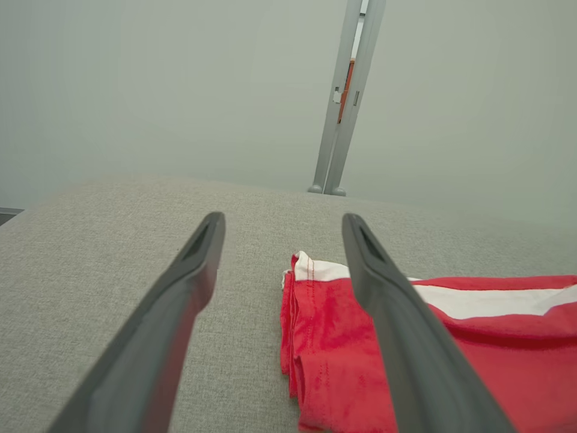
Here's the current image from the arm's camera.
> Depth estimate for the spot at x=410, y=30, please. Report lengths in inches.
25.5
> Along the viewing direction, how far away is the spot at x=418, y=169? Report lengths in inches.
32.3
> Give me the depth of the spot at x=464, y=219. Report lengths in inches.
19.3
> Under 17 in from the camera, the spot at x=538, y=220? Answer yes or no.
no
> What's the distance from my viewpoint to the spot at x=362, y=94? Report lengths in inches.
28.2
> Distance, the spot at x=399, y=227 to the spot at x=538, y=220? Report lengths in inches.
31.2
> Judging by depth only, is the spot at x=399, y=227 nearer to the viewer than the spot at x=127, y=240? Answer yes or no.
no
